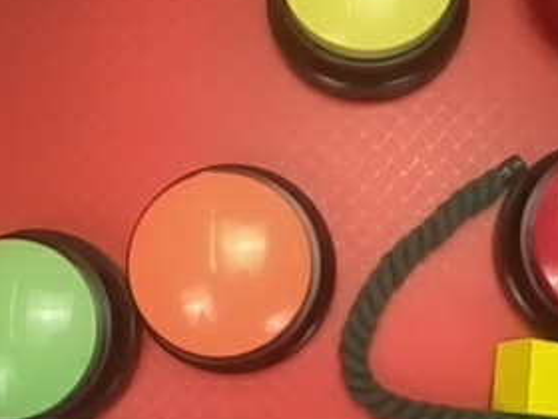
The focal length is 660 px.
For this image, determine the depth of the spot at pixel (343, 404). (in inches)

10.8 in

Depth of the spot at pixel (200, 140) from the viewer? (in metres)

0.303 m

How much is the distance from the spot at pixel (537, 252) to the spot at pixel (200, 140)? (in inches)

6.0 in

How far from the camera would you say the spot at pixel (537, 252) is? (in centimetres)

24.8 cm

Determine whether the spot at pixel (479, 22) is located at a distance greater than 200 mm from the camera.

Yes

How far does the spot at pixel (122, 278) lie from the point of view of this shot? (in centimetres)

28.6 cm

